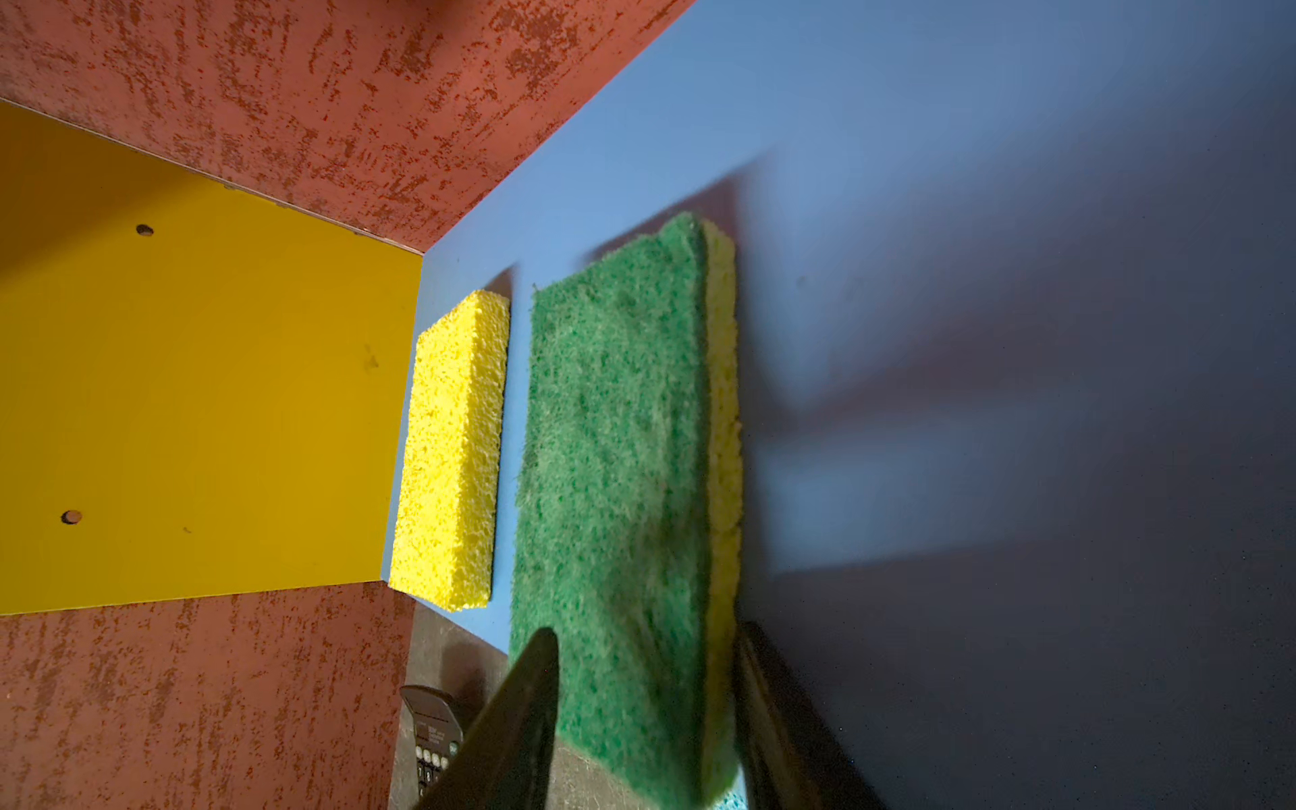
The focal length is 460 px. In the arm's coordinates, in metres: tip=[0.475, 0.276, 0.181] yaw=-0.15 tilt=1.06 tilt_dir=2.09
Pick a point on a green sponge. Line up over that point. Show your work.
Green sponge: pixel (628, 538)
Going straight down, the gripper lands at: (640, 652)
Offset right in the picture ≈ -0.003 m
Offset up in the picture ≈ 0.021 m
Picture right, in the arm's axes = (cos(yaw), sin(yaw)) = (cos(-0.15), sin(-0.15)) = (0.989, -0.149)
Picture up, in the arm's axes = (-sin(yaw), cos(yaw)) = (0.149, 0.989)
Move = offset right * picture right + offset up * picture up = -0.003 * (0.989, -0.149) + 0.021 * (0.149, 0.989) = (0.000, 0.021) m
Target = tip + move = (0.475, 0.276) + (0.000, 0.021) = (0.475, 0.297) m
Length of the move = sqrt(0.000^2 + 0.021^2) = 0.021 m
Already lined up (within 0.02 m)? 0.021 >= 0.02, so no
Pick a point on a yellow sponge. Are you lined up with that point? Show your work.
Yellow sponge: pixel (443, 547)
Going straight down, the gripper lands at: (640, 652)
Offset right in the picture ≈ -0.116 m
Offset up in the picture ≈ 0.019 m
Picture right, in the arm's axes = (cos(yaw), sin(yaw)) = (cos(-0.15), sin(-0.15)) = (0.989, -0.149)
Picture up, in the arm's axes = (-sin(yaw), cos(yaw)) = (0.149, 0.989)
Move = offset right * picture right + offset up * picture up = -0.116 * (0.989, -0.149) + 0.019 * (0.149, 0.989) = (-0.112, 0.036) m
Target = tip + move = (0.475, 0.276) + (-0.112, 0.036) = (0.363, 0.312) m
Length of the move = sqrt((-0.112)^2 + 0.036^2) = 0.118 m
Lined up (within 0.02 m)? 0.118 >= 0.02, so no
